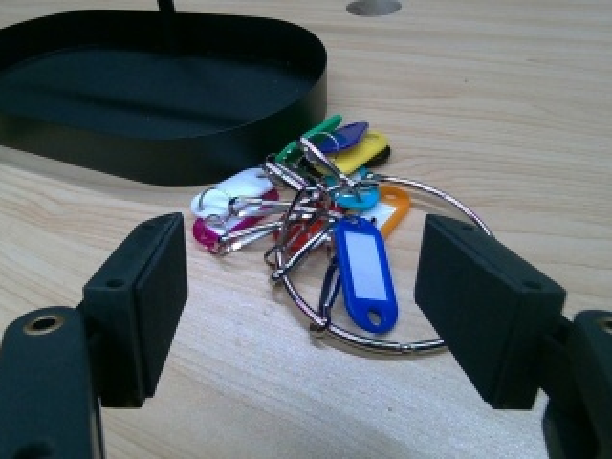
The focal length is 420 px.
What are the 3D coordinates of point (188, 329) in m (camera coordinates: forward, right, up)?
(0.154, -0.045, -0.038)

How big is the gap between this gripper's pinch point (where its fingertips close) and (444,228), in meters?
0.037

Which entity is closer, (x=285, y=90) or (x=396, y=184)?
(x=396, y=184)

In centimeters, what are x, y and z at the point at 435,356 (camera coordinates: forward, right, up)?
(14.5, 4.3, -4.3)

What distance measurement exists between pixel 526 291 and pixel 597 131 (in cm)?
21.1

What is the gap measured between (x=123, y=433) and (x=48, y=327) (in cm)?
8.3

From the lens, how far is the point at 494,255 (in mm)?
83

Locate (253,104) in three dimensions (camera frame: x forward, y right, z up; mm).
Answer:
(266, -34, 81)

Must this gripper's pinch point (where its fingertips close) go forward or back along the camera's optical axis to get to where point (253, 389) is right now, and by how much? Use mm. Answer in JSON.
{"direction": "forward", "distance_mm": 25}

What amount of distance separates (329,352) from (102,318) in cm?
9.5

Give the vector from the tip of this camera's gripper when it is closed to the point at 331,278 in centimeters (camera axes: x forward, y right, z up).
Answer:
(4.9, 1.1, -1.2)

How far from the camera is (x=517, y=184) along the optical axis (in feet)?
0.673

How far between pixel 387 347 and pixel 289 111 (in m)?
0.124

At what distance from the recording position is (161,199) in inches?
8.18

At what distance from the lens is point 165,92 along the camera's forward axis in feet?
0.934

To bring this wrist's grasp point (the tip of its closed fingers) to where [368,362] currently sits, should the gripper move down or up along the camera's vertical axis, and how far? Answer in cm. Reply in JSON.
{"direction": "down", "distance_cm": 3.9}

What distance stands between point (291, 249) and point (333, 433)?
71 millimetres

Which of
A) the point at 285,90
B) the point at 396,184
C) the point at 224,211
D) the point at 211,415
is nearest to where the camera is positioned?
the point at 211,415

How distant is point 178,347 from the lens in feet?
0.489

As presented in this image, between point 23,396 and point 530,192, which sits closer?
point 23,396

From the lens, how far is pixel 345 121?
0.825 feet

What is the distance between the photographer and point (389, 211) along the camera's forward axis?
190mm

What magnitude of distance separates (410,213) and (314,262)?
0.052 metres

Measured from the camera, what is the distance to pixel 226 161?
20.6cm

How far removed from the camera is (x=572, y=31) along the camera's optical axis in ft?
1.056

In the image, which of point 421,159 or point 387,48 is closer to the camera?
point 421,159

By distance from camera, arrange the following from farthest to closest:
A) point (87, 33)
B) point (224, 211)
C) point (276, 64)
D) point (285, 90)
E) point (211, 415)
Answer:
point (87, 33), point (276, 64), point (285, 90), point (224, 211), point (211, 415)
